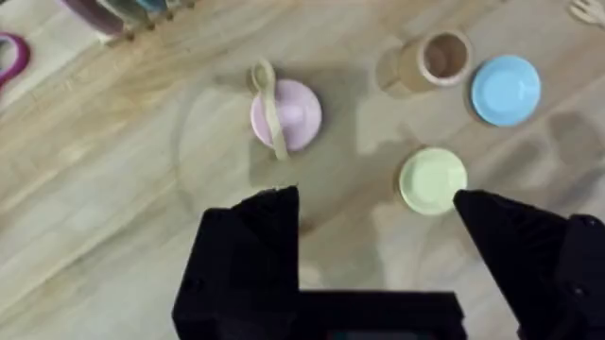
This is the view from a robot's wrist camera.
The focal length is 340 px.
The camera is 40.4 cm above the tabletop.
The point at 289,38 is 0.0 cm above the tabletop.
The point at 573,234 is 28.4 cm above the tabletop.
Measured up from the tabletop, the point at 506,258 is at 27.2 cm.
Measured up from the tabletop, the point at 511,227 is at 26.6 cm.
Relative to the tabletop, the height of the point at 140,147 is 0.0 cm.
